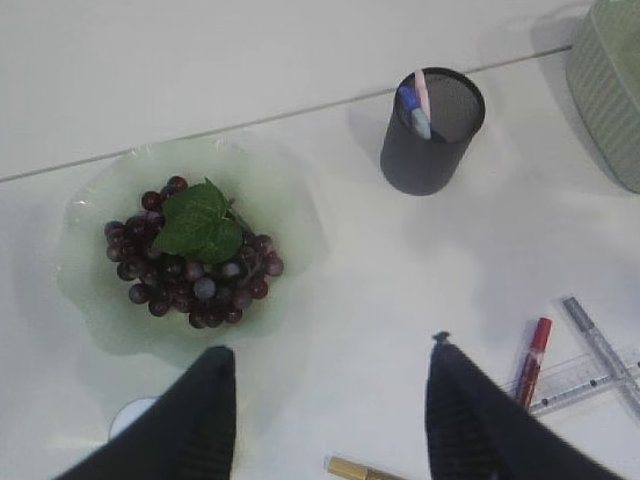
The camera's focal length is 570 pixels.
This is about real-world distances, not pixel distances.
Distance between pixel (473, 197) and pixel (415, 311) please 0.140 m
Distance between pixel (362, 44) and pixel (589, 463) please 0.639 m
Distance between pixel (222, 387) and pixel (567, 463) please 0.057 m
